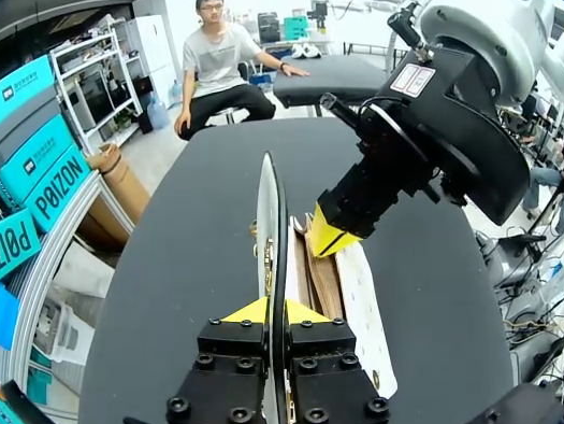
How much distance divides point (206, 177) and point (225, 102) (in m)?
1.11

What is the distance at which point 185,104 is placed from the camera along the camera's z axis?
4.234 feet

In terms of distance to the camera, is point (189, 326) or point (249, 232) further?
point (249, 232)

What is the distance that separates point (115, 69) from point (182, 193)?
3.84m

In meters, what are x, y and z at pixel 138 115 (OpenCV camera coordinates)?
(-2.342, -1.603, 2.946)

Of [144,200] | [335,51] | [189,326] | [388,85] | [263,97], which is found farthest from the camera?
[335,51]

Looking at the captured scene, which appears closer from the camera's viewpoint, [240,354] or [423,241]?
[240,354]

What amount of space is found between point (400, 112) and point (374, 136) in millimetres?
22

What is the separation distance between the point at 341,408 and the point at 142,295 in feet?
1.23

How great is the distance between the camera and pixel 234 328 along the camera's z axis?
81 mm

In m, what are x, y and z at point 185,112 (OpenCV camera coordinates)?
(-0.619, -0.648, 1.277)

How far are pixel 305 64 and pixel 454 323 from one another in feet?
5.53

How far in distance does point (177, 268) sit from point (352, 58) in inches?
79.12

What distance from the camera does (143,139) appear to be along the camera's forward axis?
2910 mm

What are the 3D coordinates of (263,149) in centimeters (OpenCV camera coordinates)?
(-4.6, -16.2, 57.0)

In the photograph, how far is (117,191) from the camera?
32.62 inches

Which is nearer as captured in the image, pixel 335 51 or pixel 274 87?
pixel 274 87

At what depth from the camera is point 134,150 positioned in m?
2.69

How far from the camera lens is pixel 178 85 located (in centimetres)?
361.0

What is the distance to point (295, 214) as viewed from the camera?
40.1 cm

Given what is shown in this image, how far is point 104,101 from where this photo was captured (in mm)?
2227

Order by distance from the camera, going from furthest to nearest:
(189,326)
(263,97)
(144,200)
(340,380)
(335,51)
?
(335,51) → (263,97) → (144,200) → (189,326) → (340,380)

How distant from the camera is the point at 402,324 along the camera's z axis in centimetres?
24.7
